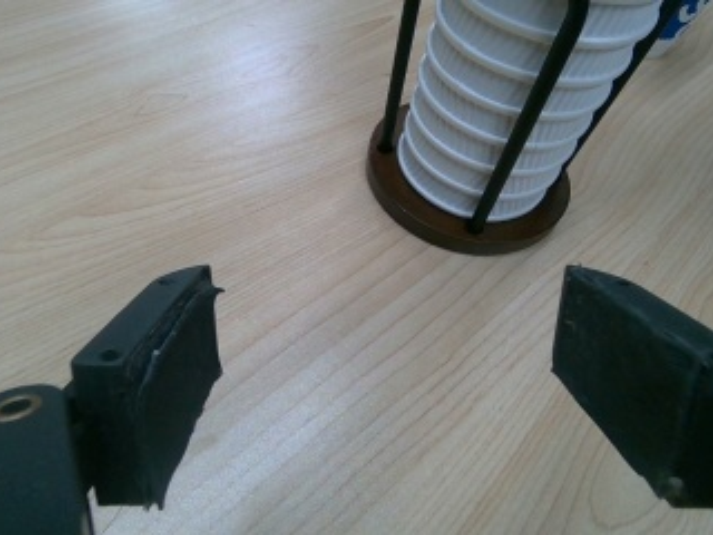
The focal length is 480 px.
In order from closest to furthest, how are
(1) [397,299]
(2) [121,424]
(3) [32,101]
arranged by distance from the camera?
(2) [121,424] < (1) [397,299] < (3) [32,101]

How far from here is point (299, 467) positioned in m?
0.17

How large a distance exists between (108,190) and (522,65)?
18.7 centimetres

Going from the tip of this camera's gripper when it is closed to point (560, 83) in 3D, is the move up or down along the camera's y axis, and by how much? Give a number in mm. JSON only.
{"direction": "up", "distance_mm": 70}

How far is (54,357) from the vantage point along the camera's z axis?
17.5 centimetres

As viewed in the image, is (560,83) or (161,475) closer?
(161,475)

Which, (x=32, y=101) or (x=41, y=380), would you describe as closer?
(x=41, y=380)

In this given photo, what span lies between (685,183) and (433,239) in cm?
16.9

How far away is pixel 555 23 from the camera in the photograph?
156 millimetres

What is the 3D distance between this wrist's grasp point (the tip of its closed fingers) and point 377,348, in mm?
89

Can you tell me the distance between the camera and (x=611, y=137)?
0.30 meters

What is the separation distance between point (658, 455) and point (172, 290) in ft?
0.27

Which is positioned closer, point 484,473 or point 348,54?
point 484,473

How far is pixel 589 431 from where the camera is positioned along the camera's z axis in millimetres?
191

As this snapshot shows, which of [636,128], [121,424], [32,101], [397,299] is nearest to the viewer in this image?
[121,424]

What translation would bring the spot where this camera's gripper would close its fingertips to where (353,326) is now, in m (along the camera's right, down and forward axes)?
(-0.007, 0.018, 0.089)

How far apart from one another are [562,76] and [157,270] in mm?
174

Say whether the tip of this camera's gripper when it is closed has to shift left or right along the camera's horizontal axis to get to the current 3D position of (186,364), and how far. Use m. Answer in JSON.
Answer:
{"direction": "left", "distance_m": 0.034}

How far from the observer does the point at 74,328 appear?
7.18 inches

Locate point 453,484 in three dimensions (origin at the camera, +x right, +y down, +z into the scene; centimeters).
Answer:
(3.4, 7.7, 17.2)

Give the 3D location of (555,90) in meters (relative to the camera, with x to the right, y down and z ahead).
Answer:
(0.071, -0.063, 0.175)

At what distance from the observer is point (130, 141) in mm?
243

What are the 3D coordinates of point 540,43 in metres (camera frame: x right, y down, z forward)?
(0.060, -0.074, 0.161)

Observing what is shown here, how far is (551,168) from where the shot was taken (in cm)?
21.3

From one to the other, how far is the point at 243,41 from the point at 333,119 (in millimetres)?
91

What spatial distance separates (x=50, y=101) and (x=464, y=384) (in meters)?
0.26

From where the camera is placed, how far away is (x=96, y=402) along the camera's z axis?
0.06 metres
